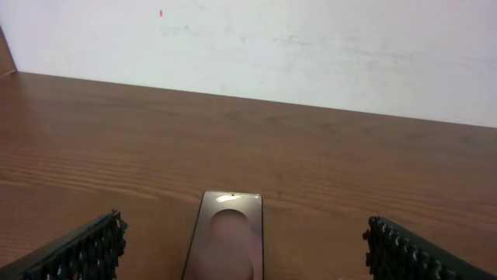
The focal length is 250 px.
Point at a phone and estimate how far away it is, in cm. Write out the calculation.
Position in the image: (225, 257)
Edge pixels: (193, 235), (262, 235)
Apparent span = 262 - 193 = 69 px
Physical span ≈ 7.5 cm
Depth = focal length · physical span / apparent span = 250 · 7.5 / 69 = 27.2 cm
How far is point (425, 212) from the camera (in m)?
0.348
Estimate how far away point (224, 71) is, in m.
0.576
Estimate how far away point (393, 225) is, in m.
0.082
